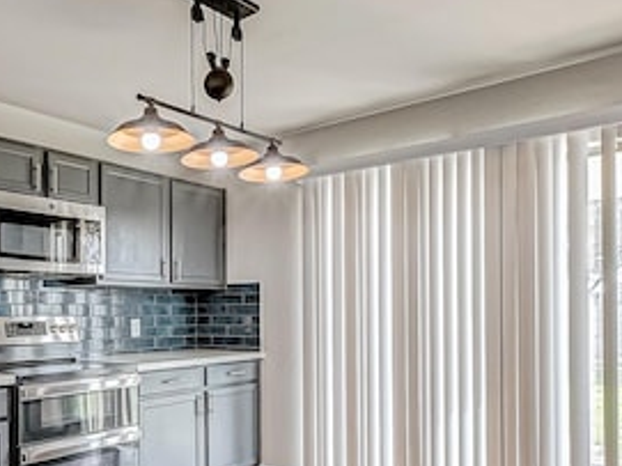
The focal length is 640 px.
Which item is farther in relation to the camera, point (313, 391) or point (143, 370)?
point (313, 391)

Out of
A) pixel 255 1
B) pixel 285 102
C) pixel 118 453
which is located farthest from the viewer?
pixel 285 102

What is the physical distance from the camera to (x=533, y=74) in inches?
141

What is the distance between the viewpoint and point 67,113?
12.2 feet

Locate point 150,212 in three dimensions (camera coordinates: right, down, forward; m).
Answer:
(-1.04, -0.13, 4.01)

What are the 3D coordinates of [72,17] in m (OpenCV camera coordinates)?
(-0.97, -0.86, 2.55)

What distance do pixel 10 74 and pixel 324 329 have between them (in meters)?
2.34

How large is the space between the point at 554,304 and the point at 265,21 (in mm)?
1933

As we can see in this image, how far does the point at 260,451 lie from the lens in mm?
4287

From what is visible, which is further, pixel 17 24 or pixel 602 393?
pixel 602 393

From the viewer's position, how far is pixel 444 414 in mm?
3620

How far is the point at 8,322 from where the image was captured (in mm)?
3291

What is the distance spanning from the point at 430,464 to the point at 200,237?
2.06 m

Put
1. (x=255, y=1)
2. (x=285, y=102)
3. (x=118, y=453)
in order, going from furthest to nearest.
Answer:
(x=285, y=102), (x=118, y=453), (x=255, y=1)

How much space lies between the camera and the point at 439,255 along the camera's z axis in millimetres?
3708

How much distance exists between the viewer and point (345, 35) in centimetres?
296

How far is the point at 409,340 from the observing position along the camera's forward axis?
12.3ft

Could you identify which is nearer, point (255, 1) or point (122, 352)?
point (255, 1)

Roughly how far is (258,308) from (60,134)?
1.74m

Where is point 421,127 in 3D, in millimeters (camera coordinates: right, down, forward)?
(578, -570, 3895)

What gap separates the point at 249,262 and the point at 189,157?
6.60 feet

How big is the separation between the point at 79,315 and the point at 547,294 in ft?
8.58

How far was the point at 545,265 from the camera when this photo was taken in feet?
11.2
